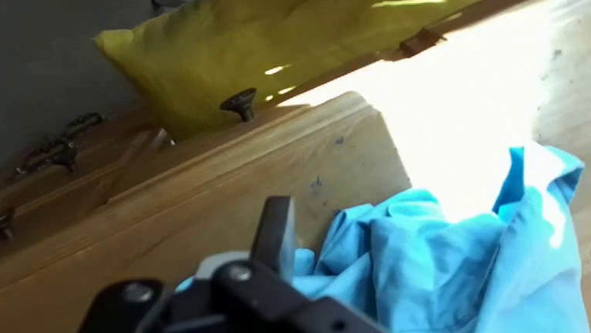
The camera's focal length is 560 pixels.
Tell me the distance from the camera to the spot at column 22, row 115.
Around 114.2 centimetres.
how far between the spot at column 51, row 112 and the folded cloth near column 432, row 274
Around 100.9 centimetres.
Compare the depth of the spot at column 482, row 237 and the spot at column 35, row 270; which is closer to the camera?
The spot at column 482, row 237.
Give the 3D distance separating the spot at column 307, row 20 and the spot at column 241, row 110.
Around 19.9 centimetres.
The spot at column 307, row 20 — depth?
Around 58.4 centimetres.
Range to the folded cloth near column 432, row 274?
Around 31.1 centimetres.
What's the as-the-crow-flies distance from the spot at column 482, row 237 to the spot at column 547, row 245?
Around 3.6 centimetres.
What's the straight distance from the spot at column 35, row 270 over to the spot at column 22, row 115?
Around 85.8 centimetres.
